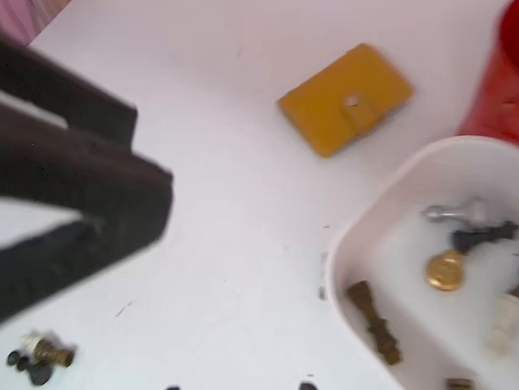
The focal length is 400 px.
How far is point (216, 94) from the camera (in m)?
0.450
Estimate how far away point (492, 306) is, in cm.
28.8
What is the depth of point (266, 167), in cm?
39.0
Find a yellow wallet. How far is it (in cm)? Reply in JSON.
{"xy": [344, 100], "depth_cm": 38.1}
